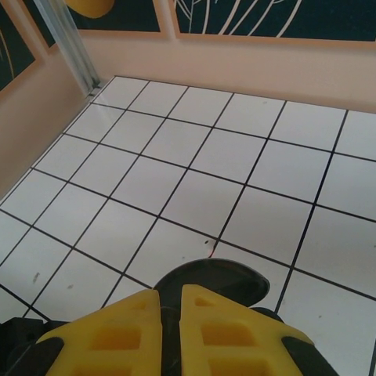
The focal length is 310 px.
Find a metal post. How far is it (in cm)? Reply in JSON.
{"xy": [71, 43], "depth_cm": 69.4}
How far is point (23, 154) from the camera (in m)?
0.678
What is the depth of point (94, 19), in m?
0.637
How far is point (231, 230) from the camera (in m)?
0.432
